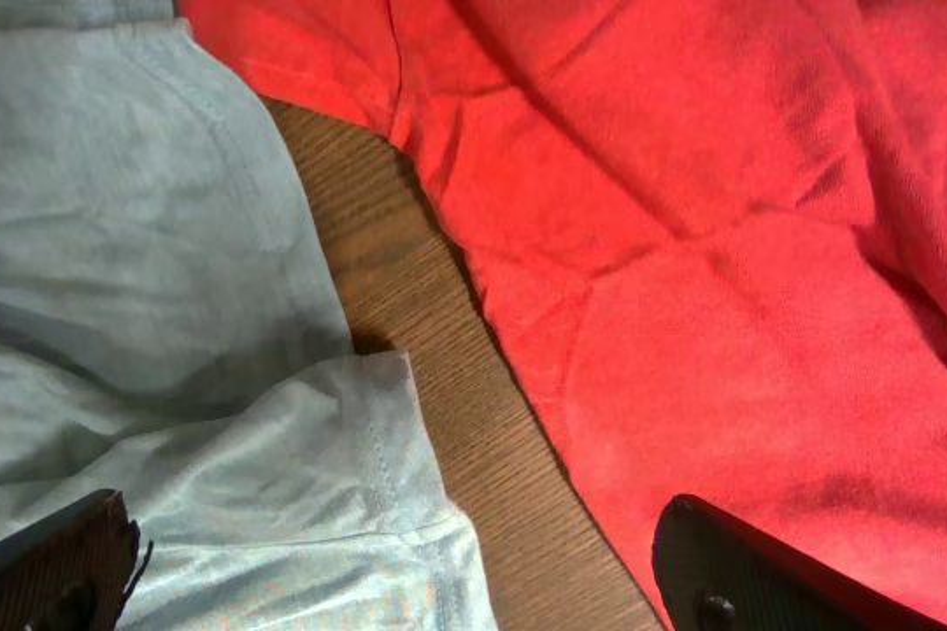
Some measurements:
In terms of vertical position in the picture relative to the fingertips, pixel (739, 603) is further down.
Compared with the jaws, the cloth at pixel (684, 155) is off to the right.
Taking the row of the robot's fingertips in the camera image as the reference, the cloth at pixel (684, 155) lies above it.
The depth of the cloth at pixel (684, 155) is 17.2 centimeters.
